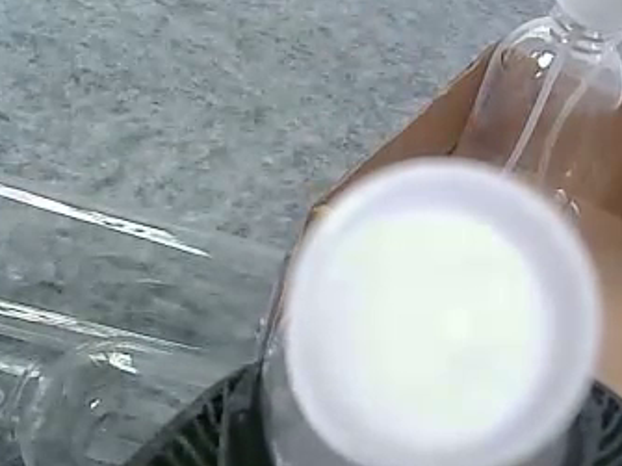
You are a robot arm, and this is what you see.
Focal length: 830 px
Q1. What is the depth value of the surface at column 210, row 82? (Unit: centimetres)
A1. It's about 35.6 centimetres away.

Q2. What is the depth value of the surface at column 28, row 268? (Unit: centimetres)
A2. It's about 26.6 centimetres away.

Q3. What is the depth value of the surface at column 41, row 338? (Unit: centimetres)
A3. It's about 24.9 centimetres away.

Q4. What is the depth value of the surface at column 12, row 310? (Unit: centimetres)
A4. It's about 25.4 centimetres away.

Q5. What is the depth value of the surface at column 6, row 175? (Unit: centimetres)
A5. It's about 29.4 centimetres away.

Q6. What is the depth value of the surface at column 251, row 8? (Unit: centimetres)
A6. It's about 40.8 centimetres away.

